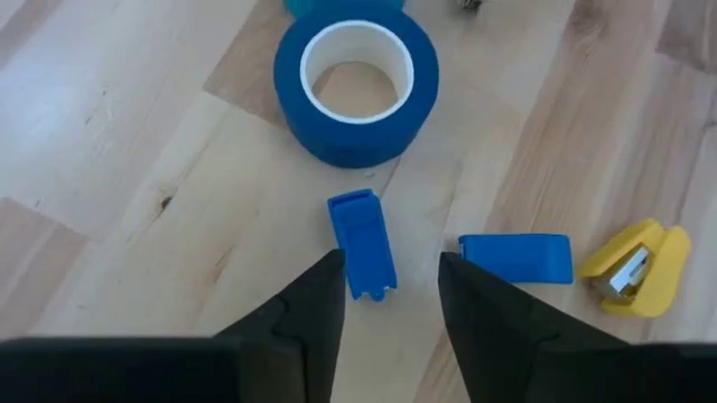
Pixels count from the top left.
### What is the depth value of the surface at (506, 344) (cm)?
6.7 centimeters.

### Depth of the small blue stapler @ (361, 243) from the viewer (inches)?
5.0 inches.

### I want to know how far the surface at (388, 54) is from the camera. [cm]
14.8 centimeters.

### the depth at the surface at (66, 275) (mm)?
140 millimeters.

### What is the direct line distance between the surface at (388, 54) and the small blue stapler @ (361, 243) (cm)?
7.8 centimeters.

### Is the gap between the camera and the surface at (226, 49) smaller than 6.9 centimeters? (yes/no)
No.

